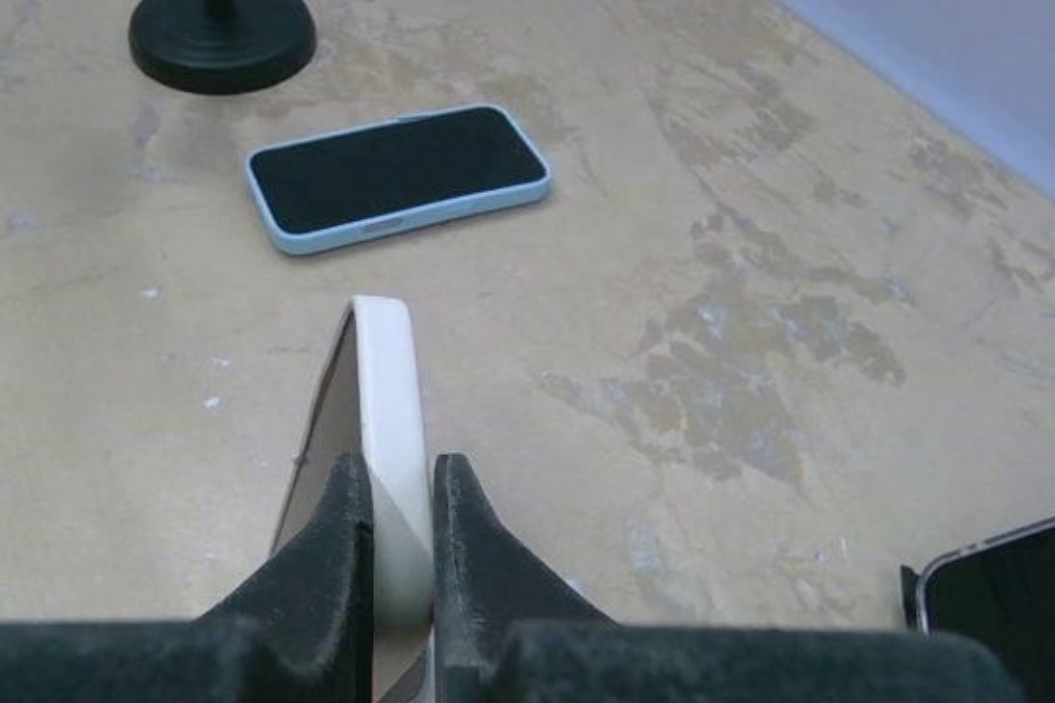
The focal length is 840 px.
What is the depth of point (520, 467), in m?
0.343
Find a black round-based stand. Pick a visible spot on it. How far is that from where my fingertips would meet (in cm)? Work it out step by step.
Where the fingertips would meet: at (406, 469), depth: about 15.0 cm
Black round-based stand: at (239, 52), depth: about 48.3 cm
Forward = object depth - fingertip depth = 48.3 - 15.0 = 33.3 cm
Right of the fingertips: about -10.1 cm
Down from the fingertips: about -20.7 cm
Total distance = sqrt(forward^2 + right^2 + down^2) = sqrt(33.3^2 + (-10.1)^2 + (-20.7)^2) = 40.5 cm
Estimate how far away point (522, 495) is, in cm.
33.4
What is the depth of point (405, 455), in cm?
14.3
